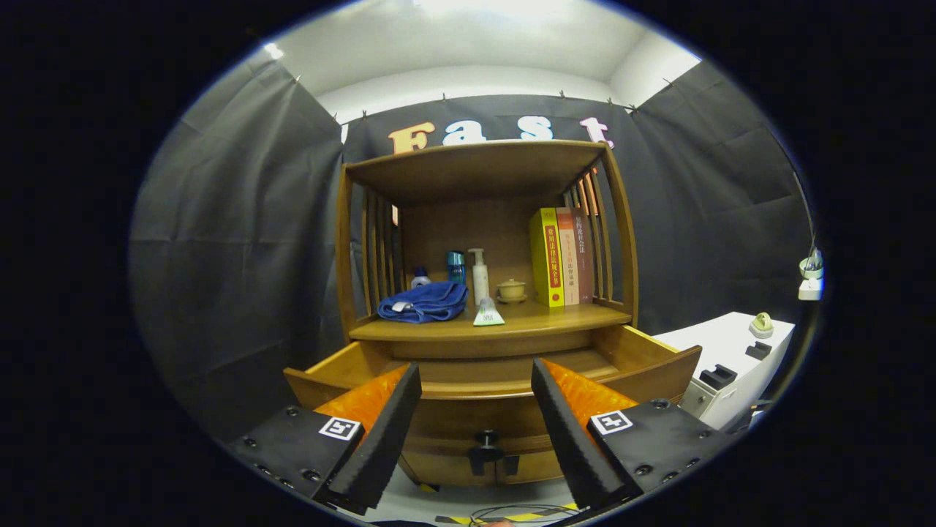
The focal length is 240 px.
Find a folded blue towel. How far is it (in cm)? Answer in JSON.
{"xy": [425, 301], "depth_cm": 51.0}
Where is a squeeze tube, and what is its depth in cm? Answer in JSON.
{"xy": [488, 313], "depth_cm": 48.6}
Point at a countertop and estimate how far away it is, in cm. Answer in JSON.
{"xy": [540, 315], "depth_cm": 49.9}
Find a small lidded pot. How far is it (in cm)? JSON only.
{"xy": [511, 290], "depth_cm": 66.9}
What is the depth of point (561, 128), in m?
1.06
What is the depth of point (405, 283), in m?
0.74
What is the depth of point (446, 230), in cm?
75.6
